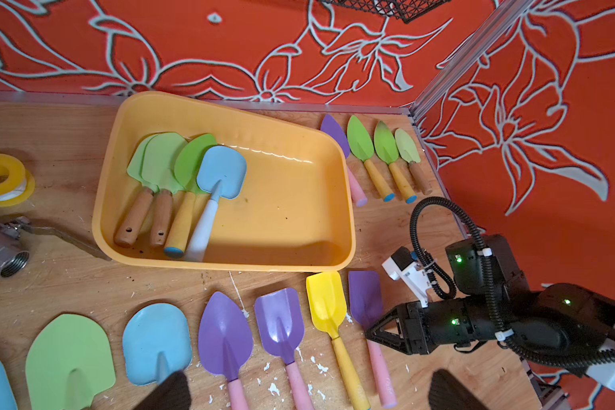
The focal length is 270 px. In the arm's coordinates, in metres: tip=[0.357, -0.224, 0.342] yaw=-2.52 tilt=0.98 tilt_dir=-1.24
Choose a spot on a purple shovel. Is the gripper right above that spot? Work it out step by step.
Purple shovel: pixel (277, 306)
Where the gripper would land: (216, 373)
Error right in the picture ≈ 0.076 m
Error up in the picture ≈ 0.085 m
Picture right, in the arm's axes = (cos(yaw), sin(yaw)) = (cos(-2.52), sin(-2.52)) = (-0.813, -0.582)
Picture up, in the arm's axes = (-sin(yaw), cos(yaw)) = (0.582, -0.813)
Move = error right * picture right + error up * picture up = 0.076 * (-0.813, -0.582) + 0.085 * (0.582, -0.813) = (-0.012, -0.113) m
New position = tip + move = (0.357, -0.224) + (-0.012, -0.113) = (0.345, -0.337) m
Length of the move = sqrt((-0.012)^2 + (-0.113)^2) = 0.114 m
Lined up (within 0.02 m)? 0.114 >= 0.02, so no
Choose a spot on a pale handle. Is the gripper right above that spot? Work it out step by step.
Pale handle: pixel (304, 406)
Where the gripper would land: (216, 373)
Error right in the picture ≈ 0.119 m
Error up in the picture ≈ -0.038 m
Picture right, in the arm's axes = (cos(yaw), sin(yaw)) = (cos(-2.52), sin(-2.52)) = (-0.813, -0.582)
Picture up, in the arm's axes = (-sin(yaw), cos(yaw)) = (0.582, -0.813)
Move = error right * picture right + error up * picture up = 0.119 * (-0.813, -0.582) + (-0.038) * (0.582, -0.813) = (-0.119, -0.038) m
New position = tip + move = (0.357, -0.224) + (-0.119, -0.038) = (0.238, -0.262) m
Length of the move = sqrt((-0.119)^2 + (-0.038)^2) = 0.125 m
Lined up (within 0.02 m)? 0.125 >= 0.02, so no
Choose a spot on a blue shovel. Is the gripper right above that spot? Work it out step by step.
Blue shovel: pixel (155, 336)
Where the gripper would land: (216, 373)
Error right in the picture ≈ -0.082 m
Error up in the picture ≈ 0.040 m
Picture right, in the arm's axes = (cos(yaw), sin(yaw)) = (cos(-2.52), sin(-2.52)) = (-0.813, -0.582)
Picture up, in the arm's axes = (-sin(yaw), cos(yaw)) = (0.582, -0.813)
Move = error right * picture right + error up * picture up = -0.082 * (-0.813, -0.582) + 0.040 * (0.582, -0.813) = (0.090, 0.015) m
New position = tip + move = (0.357, -0.224) + (0.090, 0.015) = (0.447, -0.209) m
Length of the move = sqrt(0.090^2 + 0.015^2) = 0.091 m
Lined up (within 0.02 m)? 0.091 >= 0.02, so no
